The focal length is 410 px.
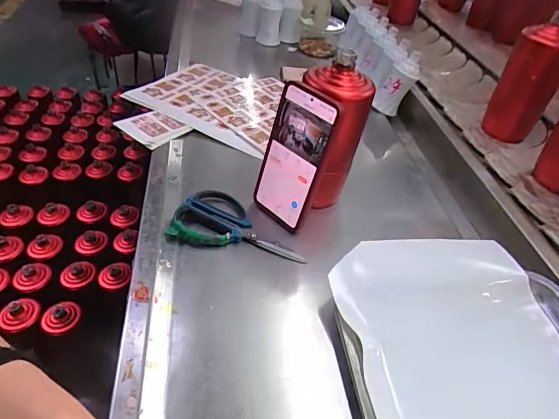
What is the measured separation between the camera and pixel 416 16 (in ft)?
4.284

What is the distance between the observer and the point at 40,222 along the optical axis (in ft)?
3.432

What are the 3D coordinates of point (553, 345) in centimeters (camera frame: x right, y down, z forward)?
(27.9, 13.9, 41.3)

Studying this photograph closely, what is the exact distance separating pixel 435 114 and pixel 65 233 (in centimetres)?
100.3

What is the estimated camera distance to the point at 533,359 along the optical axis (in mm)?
401

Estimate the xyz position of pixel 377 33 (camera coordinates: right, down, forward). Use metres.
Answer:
(0.233, -0.418, 0.959)

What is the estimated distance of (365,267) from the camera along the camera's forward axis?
44.2 cm

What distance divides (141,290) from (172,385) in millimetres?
104

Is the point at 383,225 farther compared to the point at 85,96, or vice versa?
the point at 85,96

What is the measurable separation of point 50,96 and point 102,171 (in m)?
0.487

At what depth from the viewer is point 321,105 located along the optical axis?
44.1 centimetres

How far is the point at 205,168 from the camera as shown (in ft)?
2.174

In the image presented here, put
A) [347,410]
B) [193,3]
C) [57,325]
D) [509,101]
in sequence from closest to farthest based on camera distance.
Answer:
[57,325] → [347,410] → [509,101] → [193,3]

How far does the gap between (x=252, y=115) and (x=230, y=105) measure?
44 millimetres

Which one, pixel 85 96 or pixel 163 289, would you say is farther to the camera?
pixel 85 96

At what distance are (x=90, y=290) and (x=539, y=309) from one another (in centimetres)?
86.3

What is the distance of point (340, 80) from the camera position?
0.457 meters

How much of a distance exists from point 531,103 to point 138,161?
1015 millimetres

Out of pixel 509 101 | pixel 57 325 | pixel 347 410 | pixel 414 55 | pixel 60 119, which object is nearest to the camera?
pixel 57 325

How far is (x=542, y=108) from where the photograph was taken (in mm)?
677

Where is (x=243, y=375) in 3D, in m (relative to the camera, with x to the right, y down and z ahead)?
(-0.032, 0.151, 0.369)

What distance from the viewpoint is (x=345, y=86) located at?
18.12 inches
